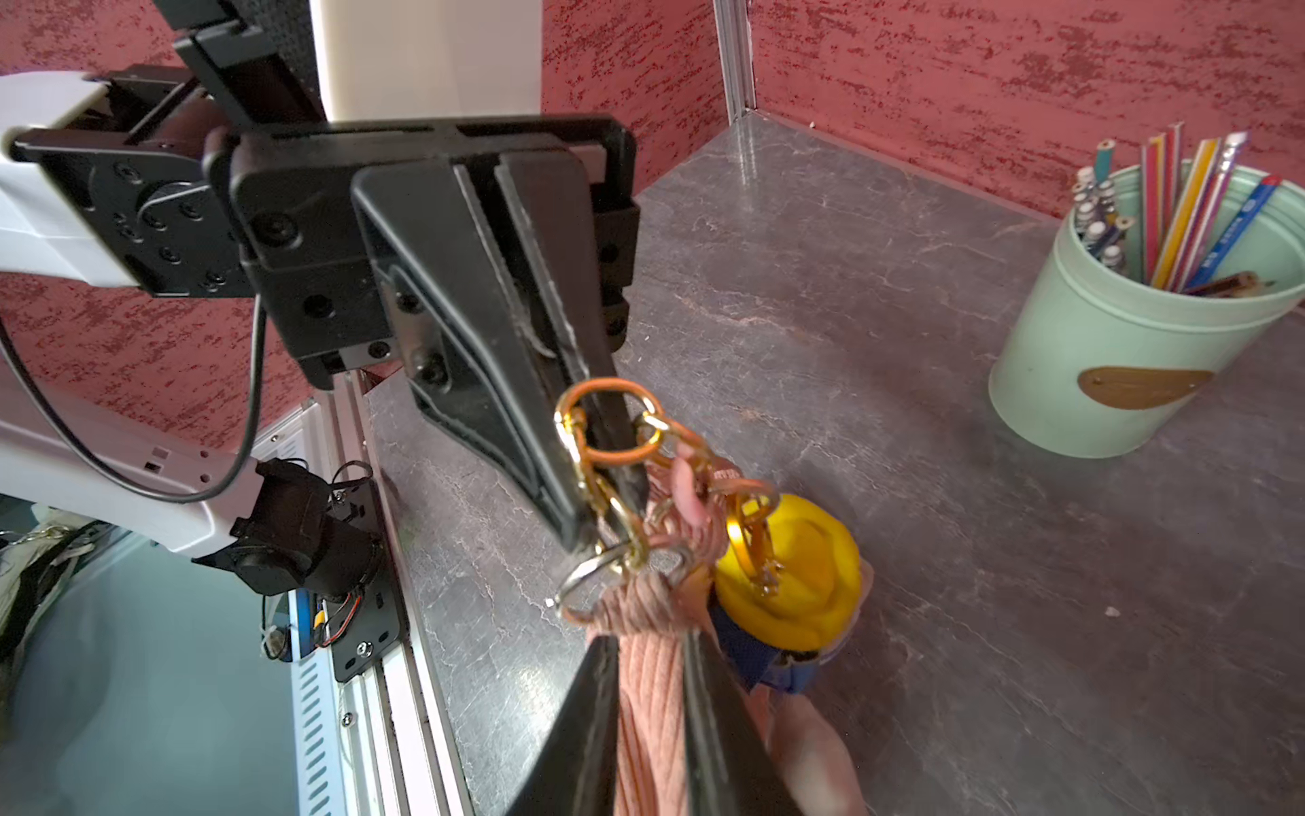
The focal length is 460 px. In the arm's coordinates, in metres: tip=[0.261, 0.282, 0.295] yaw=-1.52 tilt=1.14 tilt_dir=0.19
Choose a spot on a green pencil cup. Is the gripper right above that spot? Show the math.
Green pencil cup: pixel (1112, 349)
Where the gripper would land: (764, 740)
Offset right in the image ~ 0.236 m
Offset up in the image ~ 0.167 m
Image right, in the arm's axes = (cos(yaw), sin(yaw)) = (cos(-1.52), sin(-1.52)) = (0.051, -0.999)
Image up, in the arm's axes = (-sin(yaw), cos(yaw)) = (0.999, 0.051)
Move = offset right * image right + offset up * image up = 0.236 * (0.051, -0.999) + 0.167 * (0.999, 0.051) = (0.179, -0.227) m
New position = tip + move = (0.261, 0.282) + (0.179, -0.227) = (0.440, 0.055) m
Distance to move = sqrt(0.179**2 + (-0.227)**2) = 0.289 m
Lined up (within 0.02 m)? 0.289 >= 0.02, so no
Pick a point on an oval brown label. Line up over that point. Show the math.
Oval brown label: pixel (1135, 389)
Where the gripper would land: (764, 740)
Offset right in the image ~ 0.252 m
Offset up in the image ~ 0.156 m
Image right, in the arm's axes = (cos(yaw), sin(yaw)) = (cos(-1.52), sin(-1.52)) = (0.051, -0.999)
Image up, in the arm's axes = (-sin(yaw), cos(yaw)) = (0.999, 0.051)
Move = offset right * image right + offset up * image up = 0.252 * (0.051, -0.999) + 0.156 * (0.999, 0.051) = (0.169, -0.244) m
New position = tip + move = (0.261, 0.282) + (0.169, -0.244) = (0.430, 0.038) m
Distance to move = sqrt(0.169**2 + (-0.244)**2) = 0.297 m
Lined up before the move (within 0.02 m)? 0.297 >= 0.02, so no
